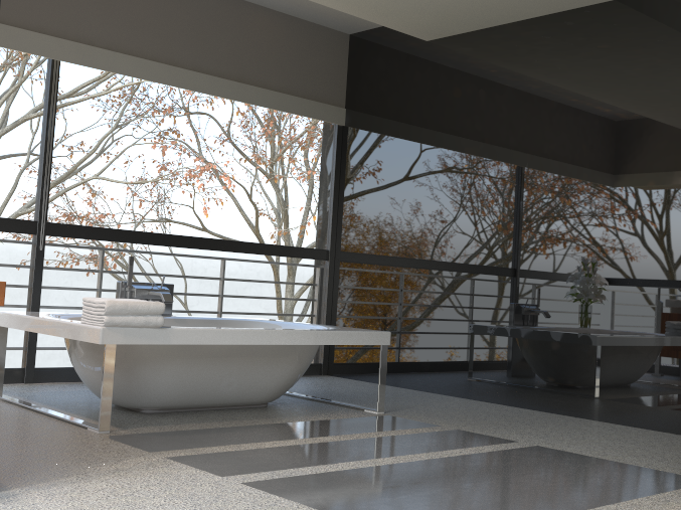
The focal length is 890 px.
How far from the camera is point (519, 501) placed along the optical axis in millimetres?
3349

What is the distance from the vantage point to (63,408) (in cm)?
498

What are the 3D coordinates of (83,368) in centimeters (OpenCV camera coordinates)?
(-139, 62, 489)

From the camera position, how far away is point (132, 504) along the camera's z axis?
118 inches

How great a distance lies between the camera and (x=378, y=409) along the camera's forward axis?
551 cm

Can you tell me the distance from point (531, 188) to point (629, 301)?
3.61 ft

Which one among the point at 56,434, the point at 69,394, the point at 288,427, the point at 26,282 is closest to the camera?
the point at 56,434

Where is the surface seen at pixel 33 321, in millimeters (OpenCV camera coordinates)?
(-1643, 354, 4829)

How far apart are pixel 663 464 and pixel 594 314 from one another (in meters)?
1.64

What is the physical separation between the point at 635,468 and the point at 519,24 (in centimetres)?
352

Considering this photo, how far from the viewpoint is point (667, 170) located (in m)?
5.51

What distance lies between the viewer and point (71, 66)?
7891 millimetres

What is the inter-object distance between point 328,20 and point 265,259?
270cm

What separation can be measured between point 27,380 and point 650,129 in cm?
437

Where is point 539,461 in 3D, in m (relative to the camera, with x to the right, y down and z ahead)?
(0.94, 0.97, 4.21)

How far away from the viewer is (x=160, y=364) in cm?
478

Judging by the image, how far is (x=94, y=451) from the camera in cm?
385

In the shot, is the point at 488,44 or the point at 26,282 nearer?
the point at 488,44

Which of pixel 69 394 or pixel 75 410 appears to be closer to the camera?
pixel 75 410

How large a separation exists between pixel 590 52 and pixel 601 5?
321 mm

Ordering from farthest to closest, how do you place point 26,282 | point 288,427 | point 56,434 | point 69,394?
point 26,282
point 69,394
point 288,427
point 56,434

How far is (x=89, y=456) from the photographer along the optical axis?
12.3 feet

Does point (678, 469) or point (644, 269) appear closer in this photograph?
point (678, 469)
